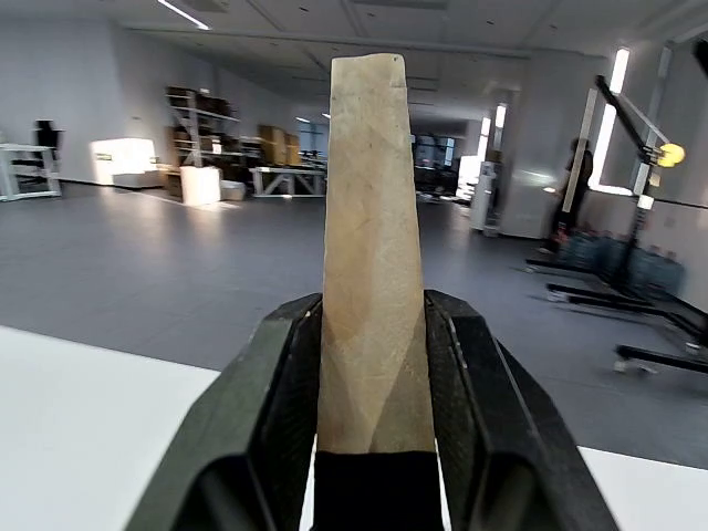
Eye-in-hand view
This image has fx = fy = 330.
<question>What's the z-distance of point column 331, row 407 from the camera?
A: 13.7 centimetres
B: 36.8 centimetres
C: 8.3 centimetres
D: 22.4 centimetres</question>
<answer>C: 8.3 centimetres</answer>
<question>Which is the far one, point column 342, row 106 or point column 110, row 426?
A: point column 342, row 106
B: point column 110, row 426</question>
<answer>B: point column 110, row 426</answer>
<question>Check: the short crossbar at column 372, row 253 nearer than 5 centimetres to camera?
A: No
B: Yes</question>
<answer>A: No</answer>
<question>Point column 342, row 106 is how far from the short crossbar at column 372, row 253?
A: 5.3 centimetres
B: 9.3 centimetres
C: 16.1 centimetres</question>
<answer>A: 5.3 centimetres</answer>
<question>When you look at this picture and think about how far things are from the camera, which would you say is nearer, point column 32, row 459 or point column 362, row 375?
A: point column 32, row 459
B: point column 362, row 375</question>
<answer>B: point column 362, row 375</answer>
<question>What depth does the camera see point column 372, row 75 at?
A: 11.4 centimetres
B: 20.3 centimetres
C: 6.4 centimetres</question>
<answer>A: 11.4 centimetres</answer>
